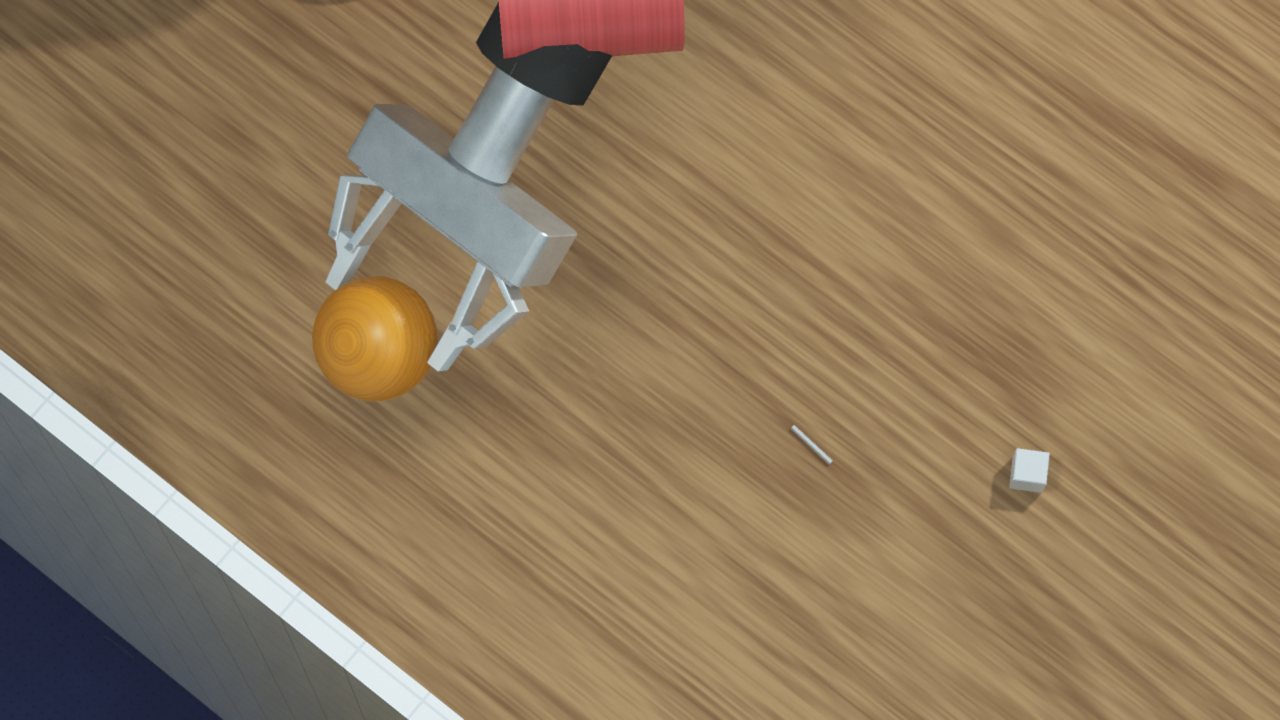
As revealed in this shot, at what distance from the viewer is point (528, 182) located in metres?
2.199

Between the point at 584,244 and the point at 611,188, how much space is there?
4.7 cm

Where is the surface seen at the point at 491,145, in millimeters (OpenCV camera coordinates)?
(-91, -132, 1870)

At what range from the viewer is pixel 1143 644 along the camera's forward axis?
209.7 cm

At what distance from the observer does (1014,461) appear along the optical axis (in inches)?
83.37

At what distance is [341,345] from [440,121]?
356 mm

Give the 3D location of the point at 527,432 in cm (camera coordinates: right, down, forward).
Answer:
(-7.9, 5.1, 214.1)

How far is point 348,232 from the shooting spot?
6.375 ft

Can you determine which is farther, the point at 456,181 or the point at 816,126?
the point at 816,126

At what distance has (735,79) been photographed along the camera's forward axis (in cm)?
222.5

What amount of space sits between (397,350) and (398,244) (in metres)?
0.297

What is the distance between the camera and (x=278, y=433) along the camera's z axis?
2139 mm

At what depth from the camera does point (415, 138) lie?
1888 millimetres

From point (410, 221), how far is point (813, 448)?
0.333 m

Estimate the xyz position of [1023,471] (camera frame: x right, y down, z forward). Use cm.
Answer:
(26.5, 7.7, 211.0)

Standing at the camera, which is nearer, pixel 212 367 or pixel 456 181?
pixel 456 181

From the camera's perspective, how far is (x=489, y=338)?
1897mm

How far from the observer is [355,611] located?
6.890ft

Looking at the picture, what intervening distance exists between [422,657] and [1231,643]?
0.556 meters

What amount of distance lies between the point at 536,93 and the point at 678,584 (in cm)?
41.2

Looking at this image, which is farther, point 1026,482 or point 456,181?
point 1026,482
